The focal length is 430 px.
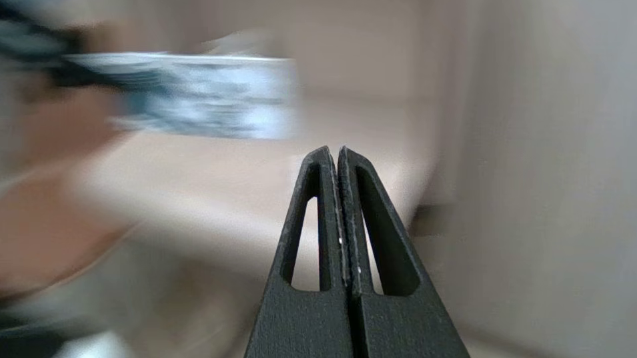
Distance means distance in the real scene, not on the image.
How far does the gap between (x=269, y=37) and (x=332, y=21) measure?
0.12 meters

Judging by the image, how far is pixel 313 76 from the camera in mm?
725

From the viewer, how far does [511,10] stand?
0.56 m

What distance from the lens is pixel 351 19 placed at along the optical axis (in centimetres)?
65.7

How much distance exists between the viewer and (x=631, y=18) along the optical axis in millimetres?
510

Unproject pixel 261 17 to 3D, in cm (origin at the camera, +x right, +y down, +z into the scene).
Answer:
(-9.7, -27.2, 71.7)

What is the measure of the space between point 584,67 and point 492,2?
14.9cm

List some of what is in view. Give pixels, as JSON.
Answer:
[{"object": "bag", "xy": [209, 95]}]

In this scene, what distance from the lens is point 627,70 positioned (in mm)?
542

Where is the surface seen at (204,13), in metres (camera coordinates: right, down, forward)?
(-0.210, -0.305, 0.775)

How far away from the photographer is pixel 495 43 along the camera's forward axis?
583 millimetres

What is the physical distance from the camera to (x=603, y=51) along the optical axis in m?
0.54

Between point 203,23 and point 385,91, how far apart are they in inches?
14.71

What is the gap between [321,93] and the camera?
0.72m
